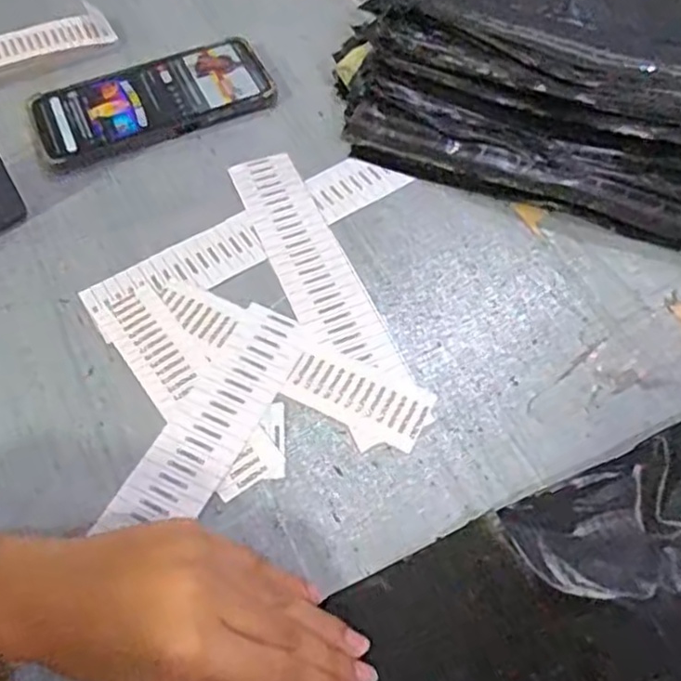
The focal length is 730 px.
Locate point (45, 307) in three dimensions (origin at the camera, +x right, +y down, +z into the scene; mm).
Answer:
(-179, -20, 437)

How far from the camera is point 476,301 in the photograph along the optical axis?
0.433 meters

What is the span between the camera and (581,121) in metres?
0.460

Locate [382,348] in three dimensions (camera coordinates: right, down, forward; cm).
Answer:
(2.4, 0.4, 41.8)

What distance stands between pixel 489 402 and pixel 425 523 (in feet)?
0.252

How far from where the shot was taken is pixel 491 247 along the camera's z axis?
456 mm

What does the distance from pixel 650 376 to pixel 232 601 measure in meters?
0.254

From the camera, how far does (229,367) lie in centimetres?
41.2

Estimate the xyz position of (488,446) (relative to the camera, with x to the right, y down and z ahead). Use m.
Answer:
(0.077, 0.054, 0.383)

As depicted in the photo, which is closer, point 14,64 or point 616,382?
point 616,382

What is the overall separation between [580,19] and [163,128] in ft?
0.996

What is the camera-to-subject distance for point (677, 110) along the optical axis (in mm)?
446

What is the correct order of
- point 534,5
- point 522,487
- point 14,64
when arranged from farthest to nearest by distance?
1. point 14,64
2. point 534,5
3. point 522,487

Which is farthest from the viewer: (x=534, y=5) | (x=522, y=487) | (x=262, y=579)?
(x=534, y=5)

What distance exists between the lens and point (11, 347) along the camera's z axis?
42.4 centimetres

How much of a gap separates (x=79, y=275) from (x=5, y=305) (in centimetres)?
4.7

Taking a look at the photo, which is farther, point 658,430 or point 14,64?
point 14,64

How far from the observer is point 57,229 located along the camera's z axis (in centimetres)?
47.6

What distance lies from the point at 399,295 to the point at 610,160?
0.527 ft

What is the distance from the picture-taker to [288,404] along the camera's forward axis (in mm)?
400

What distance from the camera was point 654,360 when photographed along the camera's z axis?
0.410 m

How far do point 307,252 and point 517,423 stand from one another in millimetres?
166
